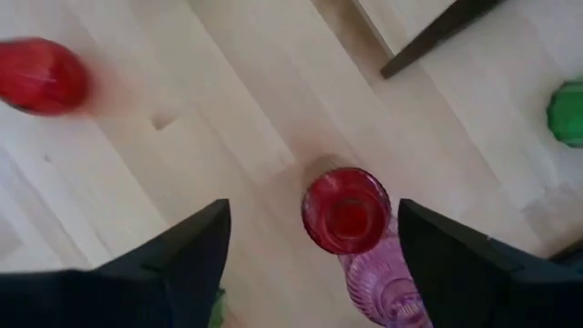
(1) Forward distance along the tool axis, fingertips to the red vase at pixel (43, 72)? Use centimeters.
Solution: Around 15.7 centimeters
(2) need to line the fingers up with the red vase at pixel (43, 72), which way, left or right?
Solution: Left
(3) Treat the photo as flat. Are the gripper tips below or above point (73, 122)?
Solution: Below
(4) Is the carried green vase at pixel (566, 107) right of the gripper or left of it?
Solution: Right
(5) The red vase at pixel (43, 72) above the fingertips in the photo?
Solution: Yes
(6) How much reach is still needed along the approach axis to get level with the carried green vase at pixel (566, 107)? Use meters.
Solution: Around 0.152 meters
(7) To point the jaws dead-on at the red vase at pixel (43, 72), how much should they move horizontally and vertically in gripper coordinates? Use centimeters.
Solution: Left 21.7 centimeters, up 4.2 centimeters
